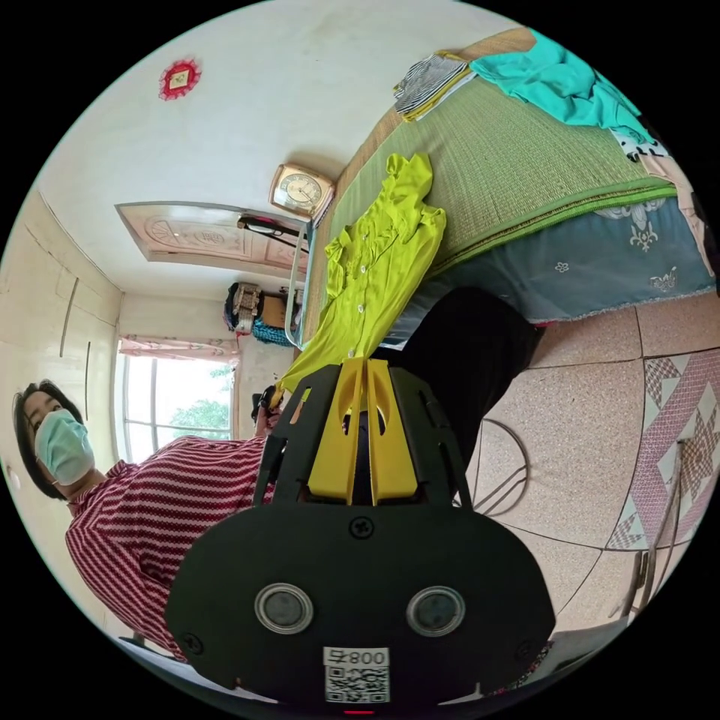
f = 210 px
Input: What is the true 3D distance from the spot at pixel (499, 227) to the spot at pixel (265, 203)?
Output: 57.9 inches
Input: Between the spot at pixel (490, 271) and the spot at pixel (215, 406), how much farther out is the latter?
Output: 90.4 inches
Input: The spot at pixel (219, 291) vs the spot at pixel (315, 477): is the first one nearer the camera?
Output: no
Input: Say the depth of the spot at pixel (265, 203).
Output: 41.7 inches
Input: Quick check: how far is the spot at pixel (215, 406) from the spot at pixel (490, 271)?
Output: 132.5 inches
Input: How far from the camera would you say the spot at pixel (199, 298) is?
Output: 92.2 inches
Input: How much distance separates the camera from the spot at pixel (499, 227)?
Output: 8.8 inches
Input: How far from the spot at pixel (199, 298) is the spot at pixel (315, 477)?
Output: 132.6 inches
